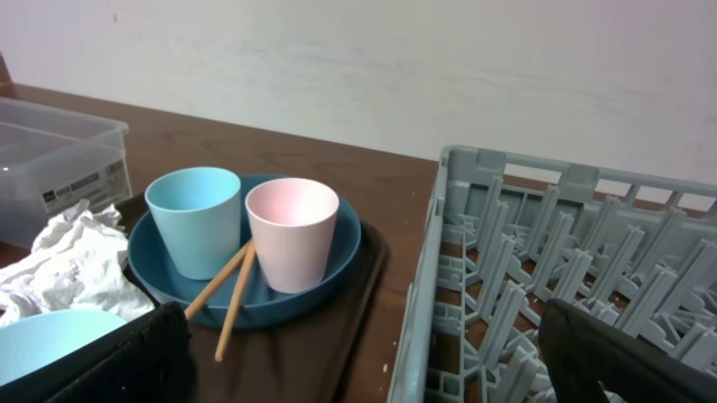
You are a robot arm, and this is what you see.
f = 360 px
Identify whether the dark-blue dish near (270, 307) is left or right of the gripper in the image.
Left
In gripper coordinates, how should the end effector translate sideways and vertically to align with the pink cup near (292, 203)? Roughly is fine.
Left 6 cm / down 7 cm
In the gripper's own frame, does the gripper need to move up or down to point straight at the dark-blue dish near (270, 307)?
Down
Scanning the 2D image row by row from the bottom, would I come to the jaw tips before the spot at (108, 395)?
No
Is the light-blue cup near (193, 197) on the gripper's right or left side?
Left
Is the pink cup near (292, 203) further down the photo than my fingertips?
No
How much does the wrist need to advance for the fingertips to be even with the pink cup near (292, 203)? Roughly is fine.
About 22 cm
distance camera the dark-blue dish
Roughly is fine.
About 27 cm
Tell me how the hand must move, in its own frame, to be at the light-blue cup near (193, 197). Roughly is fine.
Left 15 cm / down 6 cm / forward 23 cm
